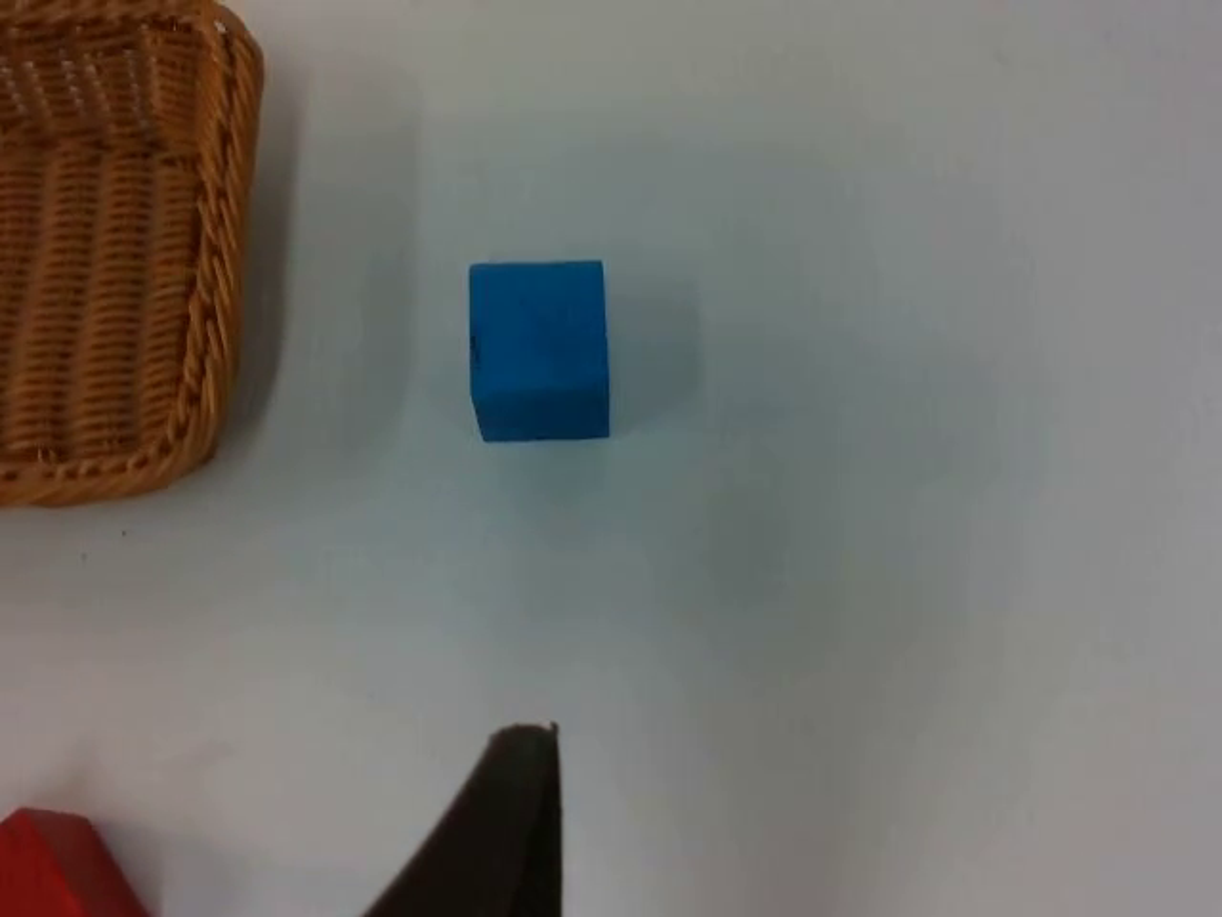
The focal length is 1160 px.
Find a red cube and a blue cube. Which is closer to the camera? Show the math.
Red cube: at (58, 866), depth ≈ 35.5 cm
Blue cube: at (539, 348), depth ≈ 40.7 cm
Depths: 35.5 < 40.7
Closer: red cube
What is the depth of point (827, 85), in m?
0.499
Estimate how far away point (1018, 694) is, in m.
0.416
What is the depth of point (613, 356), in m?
0.459
